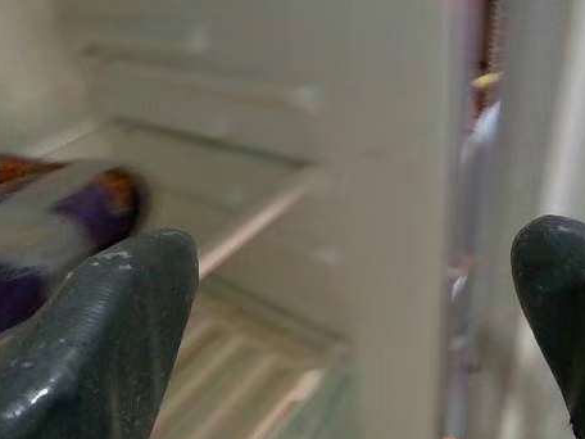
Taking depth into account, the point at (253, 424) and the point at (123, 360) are 35.7 centimetres apart.
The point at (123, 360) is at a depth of 7.0 centimetres.
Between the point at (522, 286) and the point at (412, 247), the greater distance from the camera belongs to the point at (412, 247).
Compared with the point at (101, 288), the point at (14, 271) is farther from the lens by 19.5 centimetres.
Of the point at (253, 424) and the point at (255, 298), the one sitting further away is the point at (255, 298).
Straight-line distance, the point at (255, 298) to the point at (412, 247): 18.9 centimetres.
